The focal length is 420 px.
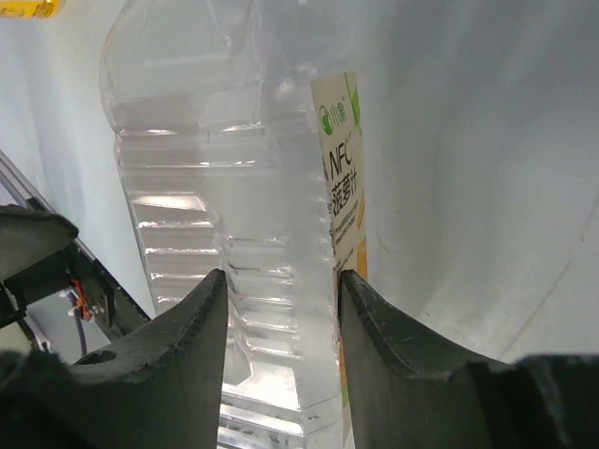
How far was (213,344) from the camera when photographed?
10.9 centimetres

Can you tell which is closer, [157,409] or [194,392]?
[157,409]

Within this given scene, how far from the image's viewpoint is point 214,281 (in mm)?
127

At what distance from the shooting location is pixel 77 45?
0.314m

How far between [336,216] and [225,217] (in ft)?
0.123

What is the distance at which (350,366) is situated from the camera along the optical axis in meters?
0.116

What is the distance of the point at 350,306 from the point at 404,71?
0.096 metres

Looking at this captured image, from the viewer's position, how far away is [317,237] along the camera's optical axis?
0.133 m

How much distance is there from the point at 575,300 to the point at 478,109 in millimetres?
76

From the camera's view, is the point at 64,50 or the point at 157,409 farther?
the point at 64,50

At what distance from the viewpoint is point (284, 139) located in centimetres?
12.5

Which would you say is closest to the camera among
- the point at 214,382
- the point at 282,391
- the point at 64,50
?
the point at 214,382

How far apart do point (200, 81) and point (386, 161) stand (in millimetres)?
86

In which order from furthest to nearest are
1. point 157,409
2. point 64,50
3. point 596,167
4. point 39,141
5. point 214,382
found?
point 39,141
point 64,50
point 596,167
point 214,382
point 157,409

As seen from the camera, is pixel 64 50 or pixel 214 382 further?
pixel 64 50

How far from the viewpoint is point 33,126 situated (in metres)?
0.438

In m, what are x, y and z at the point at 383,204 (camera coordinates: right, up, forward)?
(0.037, 0.009, 0.187)

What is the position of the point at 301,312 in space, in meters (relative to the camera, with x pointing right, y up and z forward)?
(0.001, -0.030, 0.141)

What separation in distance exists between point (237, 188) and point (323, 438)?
104 mm

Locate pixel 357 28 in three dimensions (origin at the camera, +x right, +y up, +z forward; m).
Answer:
(0.023, 0.077, 0.165)

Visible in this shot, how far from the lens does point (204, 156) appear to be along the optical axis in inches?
5.23

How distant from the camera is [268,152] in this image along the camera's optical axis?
12.7 cm
